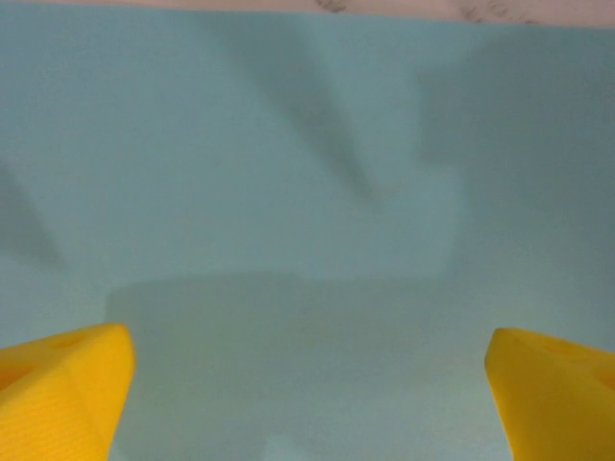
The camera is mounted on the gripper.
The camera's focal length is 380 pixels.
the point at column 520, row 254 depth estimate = 102 millimeters.
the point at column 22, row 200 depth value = 95 millimeters.
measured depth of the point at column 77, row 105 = 92 millimeters.
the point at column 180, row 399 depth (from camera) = 103 millimeters.
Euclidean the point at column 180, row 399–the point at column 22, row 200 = 66 millimeters.
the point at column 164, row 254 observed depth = 98 millimeters.
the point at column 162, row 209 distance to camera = 96 millimeters.
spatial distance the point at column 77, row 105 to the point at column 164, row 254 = 42 millimeters.
